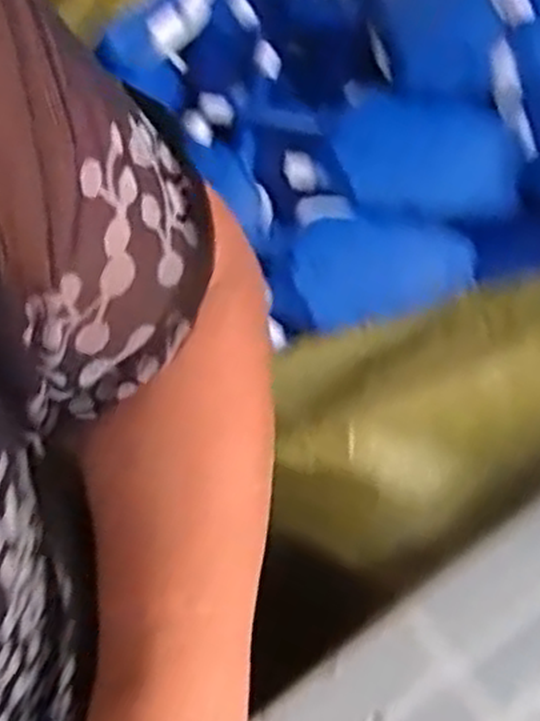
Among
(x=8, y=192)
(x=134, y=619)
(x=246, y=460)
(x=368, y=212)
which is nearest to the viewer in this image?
(x=8, y=192)

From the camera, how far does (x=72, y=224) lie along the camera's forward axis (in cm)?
24.8

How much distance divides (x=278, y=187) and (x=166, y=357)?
0.19 m

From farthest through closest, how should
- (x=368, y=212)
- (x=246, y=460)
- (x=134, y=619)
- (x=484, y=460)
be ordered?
1. (x=368, y=212)
2. (x=484, y=460)
3. (x=246, y=460)
4. (x=134, y=619)

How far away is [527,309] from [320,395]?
0.11 metres

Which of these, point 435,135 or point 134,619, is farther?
point 435,135

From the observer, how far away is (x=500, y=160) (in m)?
0.47

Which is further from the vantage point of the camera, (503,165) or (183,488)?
(503,165)

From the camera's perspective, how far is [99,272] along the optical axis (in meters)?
0.26

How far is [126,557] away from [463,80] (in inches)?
12.56

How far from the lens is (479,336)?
0.41 meters

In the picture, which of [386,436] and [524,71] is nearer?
[386,436]

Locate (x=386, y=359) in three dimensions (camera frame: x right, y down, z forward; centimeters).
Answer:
(5.6, 0.0, 41.8)

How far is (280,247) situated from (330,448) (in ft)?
0.34

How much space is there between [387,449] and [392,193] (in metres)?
0.14

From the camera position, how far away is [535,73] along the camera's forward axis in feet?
1.59

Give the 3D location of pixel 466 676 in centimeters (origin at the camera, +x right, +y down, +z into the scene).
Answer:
(7.9, 12.8, 34.0)

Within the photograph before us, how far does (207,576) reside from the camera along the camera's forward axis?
11.07 inches

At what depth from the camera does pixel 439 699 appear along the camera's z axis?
335 millimetres

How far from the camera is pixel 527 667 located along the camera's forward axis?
1.124 ft

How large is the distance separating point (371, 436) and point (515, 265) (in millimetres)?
124

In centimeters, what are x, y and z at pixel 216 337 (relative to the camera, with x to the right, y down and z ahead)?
(-2.0, -0.8, 31.2)

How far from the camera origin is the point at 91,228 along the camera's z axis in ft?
0.84
